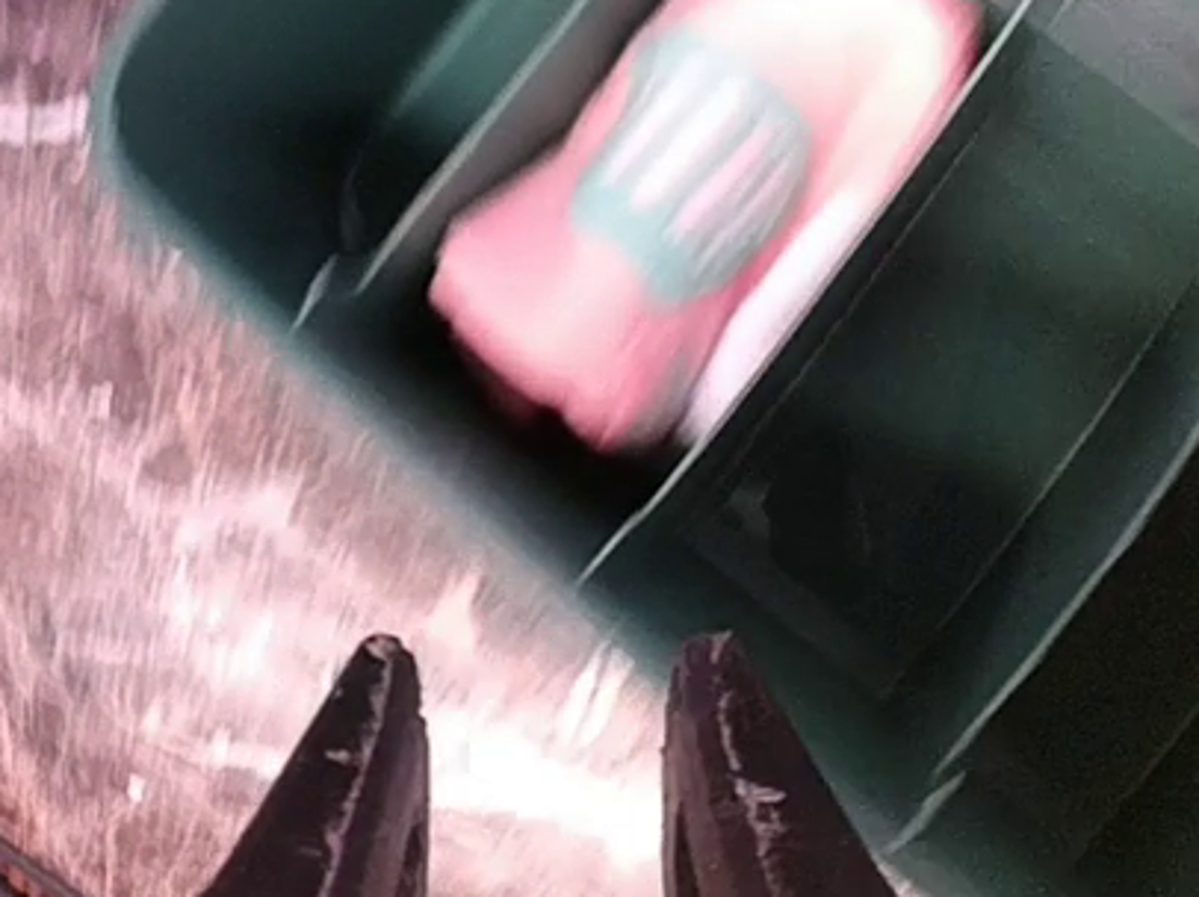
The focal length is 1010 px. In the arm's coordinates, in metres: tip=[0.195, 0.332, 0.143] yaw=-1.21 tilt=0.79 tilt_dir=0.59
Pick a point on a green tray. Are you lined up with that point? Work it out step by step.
Green tray: pixel (1150, 482)
Where the gripper would land if lowered straight down: (649, 613)
Error right in the picture ≈ 0.076 m
Error up in the picture ≈ 0.017 m
Picture right, in the arm's axes = (cos(yaw), sin(yaw)) = (cos(-1.21), sin(-1.21)) = (0.353, -0.936)
Picture up, in the arm's axes = (-sin(yaw), cos(yaw)) = (0.936, 0.353)
Move = error right × picture right + error up × picture up = 0.076 × (0.353, -0.936) + 0.017 × (0.936, 0.353) = (0.043, -0.065) m
Target = tip + move = (0.195, 0.332) + (0.043, -0.065) = (0.238, 0.267) m
Distance to move = √(0.043² + (-0.065)²) = 0.078 m
Lined up (within 0.02 m)? 0.078 ≥ 0.02, so no
